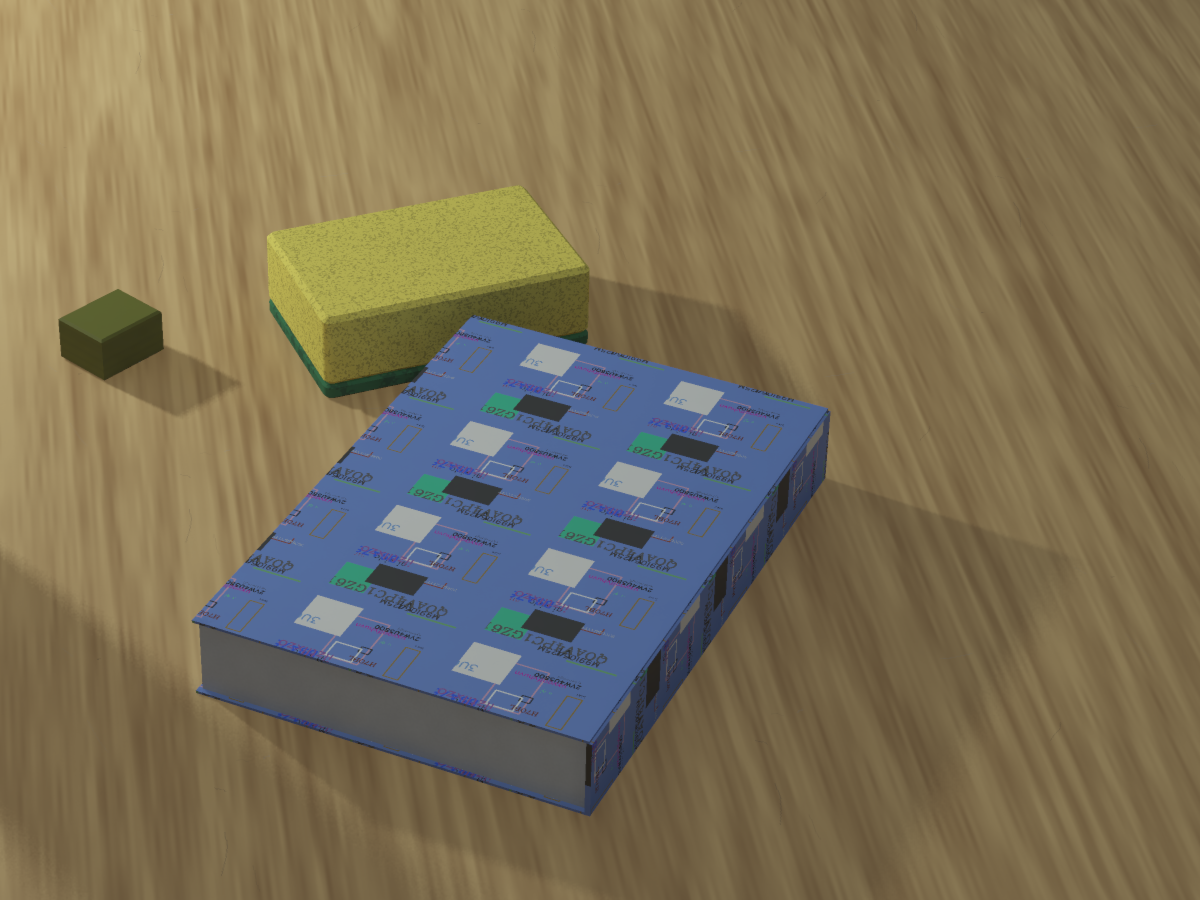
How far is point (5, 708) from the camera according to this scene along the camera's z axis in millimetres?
1102

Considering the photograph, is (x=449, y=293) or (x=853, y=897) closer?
(x=853, y=897)

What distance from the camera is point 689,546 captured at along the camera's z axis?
44.68 inches

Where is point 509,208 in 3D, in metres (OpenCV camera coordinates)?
(-0.036, -0.096, 1.312)

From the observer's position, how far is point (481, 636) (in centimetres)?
109.0

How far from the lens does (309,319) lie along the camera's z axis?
1258mm

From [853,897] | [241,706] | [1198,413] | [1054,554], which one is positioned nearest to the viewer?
[853,897]

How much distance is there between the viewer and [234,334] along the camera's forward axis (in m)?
1.30

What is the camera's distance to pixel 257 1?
1535mm

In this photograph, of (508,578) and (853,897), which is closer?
(853,897)

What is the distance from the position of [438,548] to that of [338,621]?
53 millimetres

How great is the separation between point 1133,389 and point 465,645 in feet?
1.08

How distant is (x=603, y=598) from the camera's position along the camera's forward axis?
1.11 metres

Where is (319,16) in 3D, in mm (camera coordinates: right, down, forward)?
(-130, -201, 1524)

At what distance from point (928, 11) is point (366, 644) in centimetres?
58.0

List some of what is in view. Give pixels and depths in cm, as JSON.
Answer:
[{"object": "sponge", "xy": [420, 284], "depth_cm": 126.2}]

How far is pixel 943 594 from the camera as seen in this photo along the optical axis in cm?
116.7

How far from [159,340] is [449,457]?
164 millimetres
